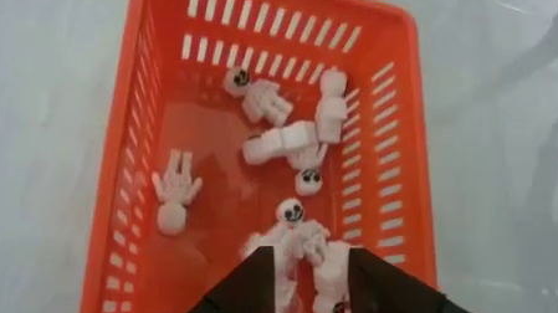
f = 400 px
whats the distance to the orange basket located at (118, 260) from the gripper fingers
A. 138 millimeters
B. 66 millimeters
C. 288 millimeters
B.
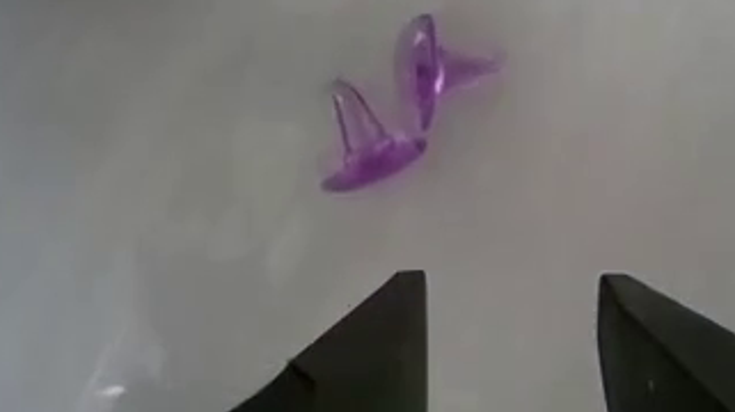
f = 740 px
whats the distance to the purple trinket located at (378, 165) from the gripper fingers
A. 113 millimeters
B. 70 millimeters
B.
